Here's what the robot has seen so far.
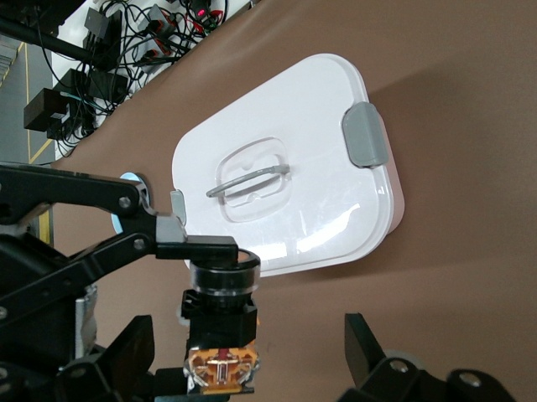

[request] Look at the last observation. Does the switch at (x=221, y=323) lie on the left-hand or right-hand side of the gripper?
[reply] Left
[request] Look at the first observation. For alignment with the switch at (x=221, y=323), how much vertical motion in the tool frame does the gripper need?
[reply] Down: 2.8 cm
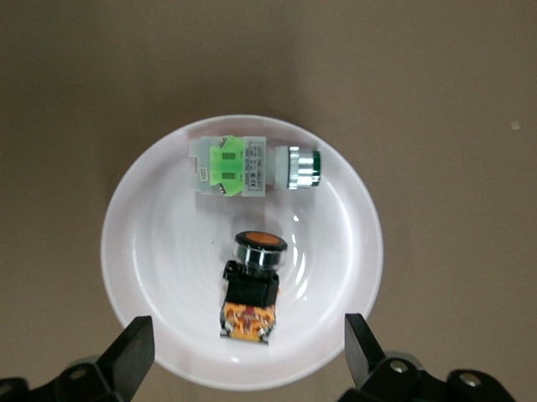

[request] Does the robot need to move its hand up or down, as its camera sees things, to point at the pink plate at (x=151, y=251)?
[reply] Up
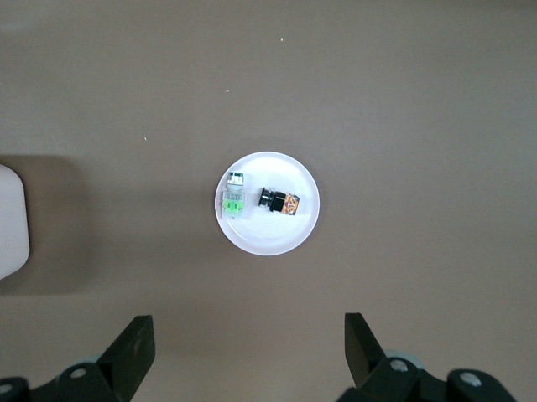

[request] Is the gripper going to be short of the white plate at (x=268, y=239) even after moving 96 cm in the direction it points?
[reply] Nope
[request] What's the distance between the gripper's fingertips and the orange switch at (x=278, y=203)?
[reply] ~40.9 cm
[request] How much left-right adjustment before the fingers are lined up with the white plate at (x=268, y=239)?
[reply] Right: 1.2 cm
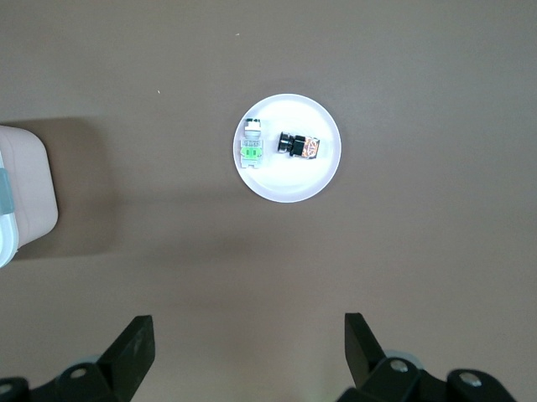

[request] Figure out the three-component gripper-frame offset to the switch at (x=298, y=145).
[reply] Right: 6.2 cm, up: 11.1 cm, forward: 40.2 cm
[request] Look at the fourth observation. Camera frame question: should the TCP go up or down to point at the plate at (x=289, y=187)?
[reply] Up
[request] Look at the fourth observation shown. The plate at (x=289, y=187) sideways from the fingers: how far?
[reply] Right: 4.9 cm
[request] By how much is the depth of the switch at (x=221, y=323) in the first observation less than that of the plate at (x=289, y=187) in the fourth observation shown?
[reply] 36.5 cm
